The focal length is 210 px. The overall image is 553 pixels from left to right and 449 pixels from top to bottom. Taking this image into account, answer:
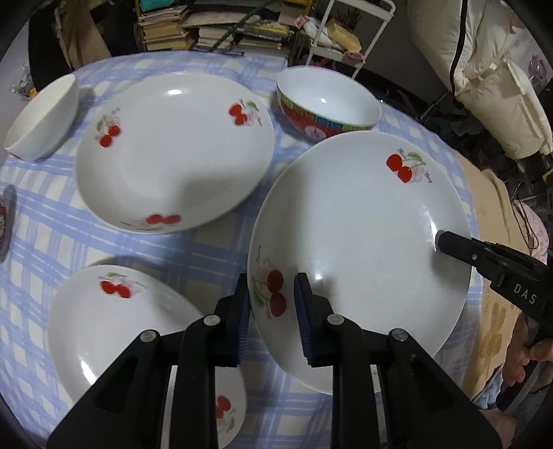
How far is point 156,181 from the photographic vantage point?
0.542ft

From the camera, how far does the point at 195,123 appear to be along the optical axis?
0.190 m

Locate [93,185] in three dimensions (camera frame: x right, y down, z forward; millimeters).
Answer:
(-154, -34, 131)

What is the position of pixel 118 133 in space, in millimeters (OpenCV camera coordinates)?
(-159, -94, 162)

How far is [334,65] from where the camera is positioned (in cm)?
80.8

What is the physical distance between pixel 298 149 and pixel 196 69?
182mm

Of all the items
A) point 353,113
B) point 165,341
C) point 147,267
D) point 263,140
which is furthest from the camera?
point 353,113

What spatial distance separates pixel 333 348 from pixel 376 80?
4.505ft

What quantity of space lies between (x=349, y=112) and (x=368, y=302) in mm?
215

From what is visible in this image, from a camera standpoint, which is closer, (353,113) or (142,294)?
(142,294)

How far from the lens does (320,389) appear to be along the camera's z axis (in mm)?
102

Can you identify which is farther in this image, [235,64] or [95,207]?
[235,64]

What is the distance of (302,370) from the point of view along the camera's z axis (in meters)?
0.108

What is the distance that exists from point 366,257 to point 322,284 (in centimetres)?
3.9

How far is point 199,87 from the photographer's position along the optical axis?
19.0 cm

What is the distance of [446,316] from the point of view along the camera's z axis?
0.126m

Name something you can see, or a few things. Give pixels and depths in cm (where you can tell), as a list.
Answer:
- white rack [327, 52]: 51.9 cm
- red patterned bowl [328, 103]: 22.8 cm
- large white cherry plate [359, 249]: 14.4 cm
- plain white bowl [41, 117]

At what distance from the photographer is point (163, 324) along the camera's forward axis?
0.137 m
